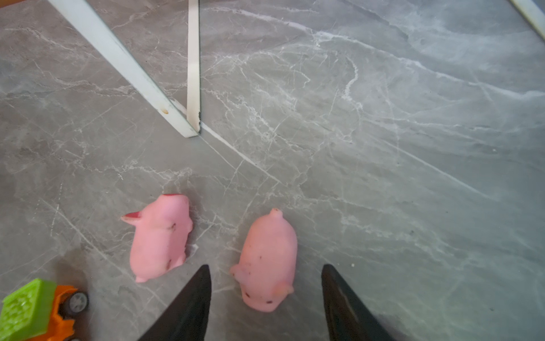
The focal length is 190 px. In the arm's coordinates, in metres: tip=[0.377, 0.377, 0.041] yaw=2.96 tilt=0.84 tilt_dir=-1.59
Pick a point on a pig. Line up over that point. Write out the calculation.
Pig: at (267, 259)
Spot straight below the gripper: (263, 273)
Error right in the image ~ 0.002 m
Error up in the image ~ 0.005 m
Image right, in the arm's axes = (cos(yaw), sin(yaw)) = (cos(2.96), sin(2.96)) = (-0.984, 0.181)
Image up, in the arm's axes = (-sin(yaw), cos(yaw)) = (-0.181, -0.984)
Move = error right * image right + error up * image up = 0.002 * (-0.984, 0.181) + 0.005 * (-0.181, -0.984) = (-0.003, -0.005) m
Goal = tip + move = (0.377, 0.377) + (-0.003, -0.005) = (0.374, 0.372) m
Distance to move = sqrt((-0.003)**2 + (-0.005)**2) = 0.006 m
Already lined up (within 0.02 m)? 0.006 < 0.02, so yes
